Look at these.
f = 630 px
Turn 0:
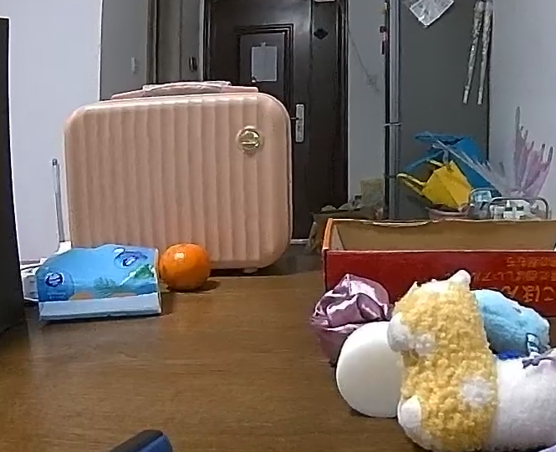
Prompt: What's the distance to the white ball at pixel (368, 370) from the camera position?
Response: 397mm

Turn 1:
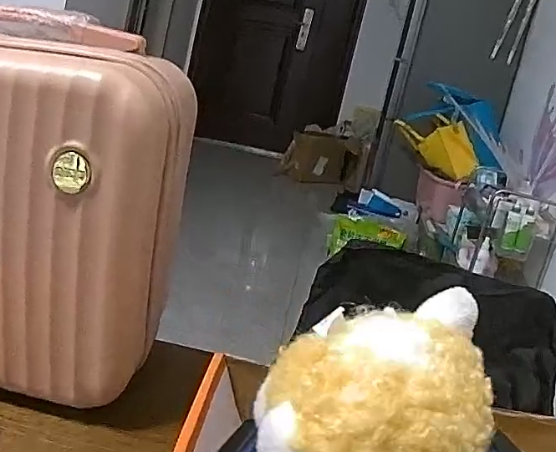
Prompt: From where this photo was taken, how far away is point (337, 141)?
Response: 4142mm

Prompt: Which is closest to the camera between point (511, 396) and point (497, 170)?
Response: point (511, 396)

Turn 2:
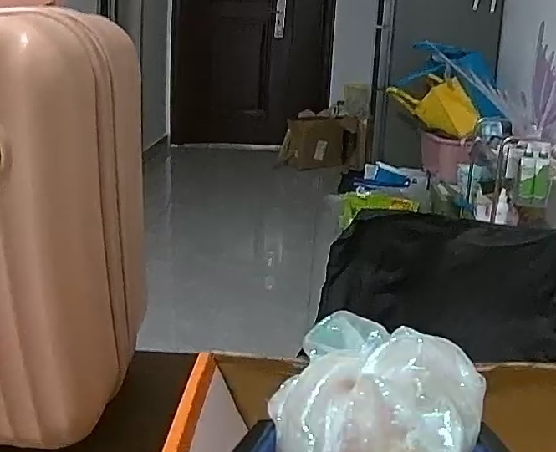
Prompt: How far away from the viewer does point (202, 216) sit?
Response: 3193mm

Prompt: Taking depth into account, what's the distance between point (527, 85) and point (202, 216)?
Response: 1714mm

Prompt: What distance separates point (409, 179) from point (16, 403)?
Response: 2516mm

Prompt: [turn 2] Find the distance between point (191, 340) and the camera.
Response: 2046mm

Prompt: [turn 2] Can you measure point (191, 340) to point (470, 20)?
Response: 1837mm

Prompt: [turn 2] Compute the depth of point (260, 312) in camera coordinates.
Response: 2238mm

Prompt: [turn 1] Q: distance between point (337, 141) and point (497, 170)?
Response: 2027mm

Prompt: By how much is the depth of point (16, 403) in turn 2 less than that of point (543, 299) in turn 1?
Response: 792mm

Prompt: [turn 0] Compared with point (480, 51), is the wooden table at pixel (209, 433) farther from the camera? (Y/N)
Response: N

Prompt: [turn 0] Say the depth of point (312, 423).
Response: 398mm

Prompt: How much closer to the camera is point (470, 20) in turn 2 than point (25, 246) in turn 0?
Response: 451mm

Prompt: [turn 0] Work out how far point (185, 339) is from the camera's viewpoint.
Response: 573mm

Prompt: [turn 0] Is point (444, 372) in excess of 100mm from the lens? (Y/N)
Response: Y

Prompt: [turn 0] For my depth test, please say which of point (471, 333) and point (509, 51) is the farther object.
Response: point (509, 51)

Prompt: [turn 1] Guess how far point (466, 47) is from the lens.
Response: 2727mm

